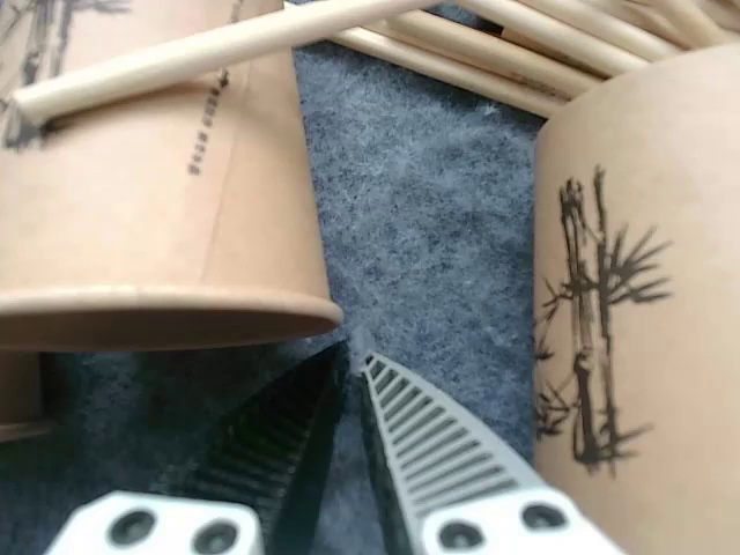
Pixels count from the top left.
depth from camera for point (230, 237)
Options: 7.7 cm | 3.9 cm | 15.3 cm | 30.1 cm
7.7 cm
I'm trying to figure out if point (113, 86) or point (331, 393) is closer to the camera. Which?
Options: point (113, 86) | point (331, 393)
point (113, 86)
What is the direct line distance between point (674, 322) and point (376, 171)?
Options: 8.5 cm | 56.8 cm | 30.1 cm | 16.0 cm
8.5 cm
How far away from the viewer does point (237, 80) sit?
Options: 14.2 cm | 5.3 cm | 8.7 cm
8.7 cm
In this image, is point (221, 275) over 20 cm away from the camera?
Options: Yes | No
No
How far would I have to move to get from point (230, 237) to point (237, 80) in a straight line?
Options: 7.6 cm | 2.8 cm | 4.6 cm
2.8 cm
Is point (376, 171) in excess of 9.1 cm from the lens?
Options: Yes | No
Yes
